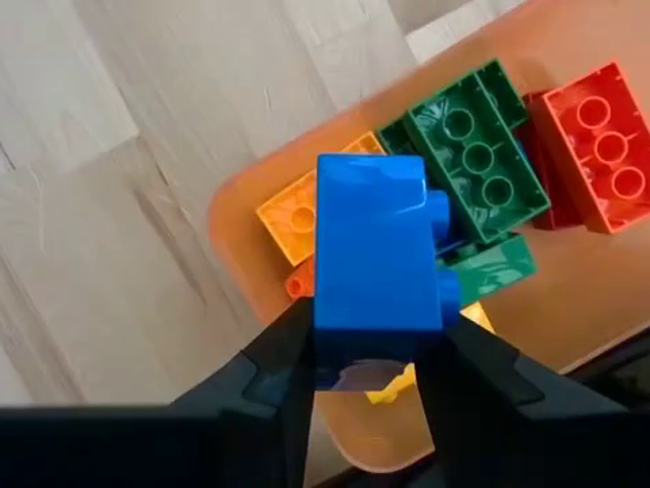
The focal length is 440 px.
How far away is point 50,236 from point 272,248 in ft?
0.383

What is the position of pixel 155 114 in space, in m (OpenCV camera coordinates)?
(-0.086, -0.066, 0.225)

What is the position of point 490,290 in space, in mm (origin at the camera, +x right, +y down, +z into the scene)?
(70, 20, 186)

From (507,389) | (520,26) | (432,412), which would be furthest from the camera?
(520,26)

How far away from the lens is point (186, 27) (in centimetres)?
22.2

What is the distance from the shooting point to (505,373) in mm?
68

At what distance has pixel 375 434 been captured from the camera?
0.180 metres

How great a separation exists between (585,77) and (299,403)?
0.579 ft

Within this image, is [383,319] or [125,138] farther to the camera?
[125,138]

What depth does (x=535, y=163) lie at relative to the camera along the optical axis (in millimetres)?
195

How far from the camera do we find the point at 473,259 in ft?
0.603

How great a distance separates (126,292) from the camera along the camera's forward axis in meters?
0.231

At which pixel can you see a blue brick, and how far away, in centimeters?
(371, 258), 7.2 centimeters

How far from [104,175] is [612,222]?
0.780 feet

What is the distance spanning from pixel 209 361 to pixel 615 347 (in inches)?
8.28

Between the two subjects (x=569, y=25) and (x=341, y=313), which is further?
(x=569, y=25)

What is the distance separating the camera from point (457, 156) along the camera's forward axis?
0.593ft

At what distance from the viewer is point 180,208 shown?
0.748 ft
